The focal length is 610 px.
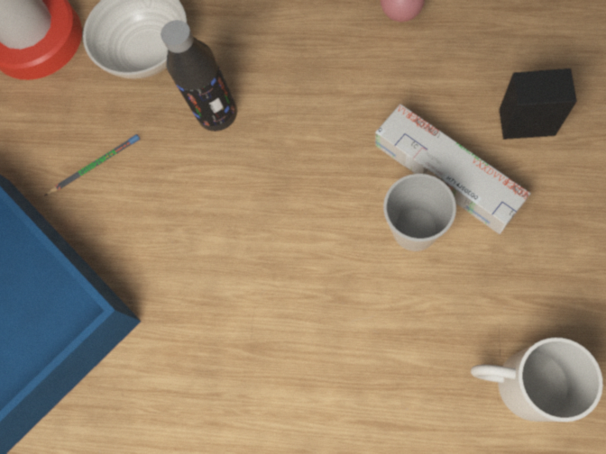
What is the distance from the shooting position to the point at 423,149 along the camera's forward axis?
2.281 ft

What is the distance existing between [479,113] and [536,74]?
0.098m

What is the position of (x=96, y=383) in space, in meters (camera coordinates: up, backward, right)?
(-0.175, -0.697, -0.231)

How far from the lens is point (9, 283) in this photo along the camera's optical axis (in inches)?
29.25

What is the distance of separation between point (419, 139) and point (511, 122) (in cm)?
10.5

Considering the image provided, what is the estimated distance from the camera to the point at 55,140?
79.9 centimetres

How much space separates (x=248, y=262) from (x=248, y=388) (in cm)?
14.3

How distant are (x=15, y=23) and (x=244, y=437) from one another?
22.25 inches

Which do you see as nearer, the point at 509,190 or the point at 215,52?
the point at 509,190

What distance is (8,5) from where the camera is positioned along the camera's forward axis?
29.15 inches

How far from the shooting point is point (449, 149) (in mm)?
691

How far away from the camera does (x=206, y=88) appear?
0.685 metres

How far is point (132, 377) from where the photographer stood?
69.4 centimetres

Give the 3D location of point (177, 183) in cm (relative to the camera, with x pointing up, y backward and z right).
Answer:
(5.4, -76.1, -15.4)

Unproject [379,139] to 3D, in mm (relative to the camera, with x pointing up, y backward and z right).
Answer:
(104, -719, 90)

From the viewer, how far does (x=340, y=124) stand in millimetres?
759

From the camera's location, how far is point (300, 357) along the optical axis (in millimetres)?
679

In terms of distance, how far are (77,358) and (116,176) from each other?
235 mm

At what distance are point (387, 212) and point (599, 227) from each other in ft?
0.830
